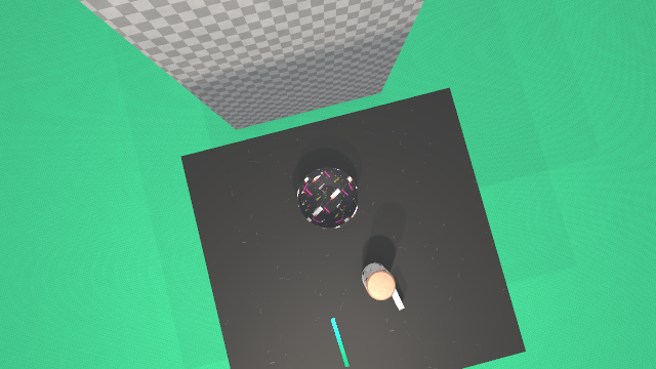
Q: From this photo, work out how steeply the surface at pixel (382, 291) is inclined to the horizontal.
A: 0 degrees
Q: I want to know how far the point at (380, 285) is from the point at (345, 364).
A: 0.274m
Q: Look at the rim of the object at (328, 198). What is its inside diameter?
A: 0.162m
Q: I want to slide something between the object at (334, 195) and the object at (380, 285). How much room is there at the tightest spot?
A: 0.134m
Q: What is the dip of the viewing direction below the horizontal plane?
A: 86 degrees
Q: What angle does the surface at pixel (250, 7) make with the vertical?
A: 0 degrees
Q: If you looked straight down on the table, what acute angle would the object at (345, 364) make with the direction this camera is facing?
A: 18 degrees
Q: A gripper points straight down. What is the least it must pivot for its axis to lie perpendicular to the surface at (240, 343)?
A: 0 degrees
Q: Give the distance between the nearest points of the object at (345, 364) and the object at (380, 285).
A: 0.124m
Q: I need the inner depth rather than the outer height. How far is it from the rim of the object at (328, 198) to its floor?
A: 0.048m
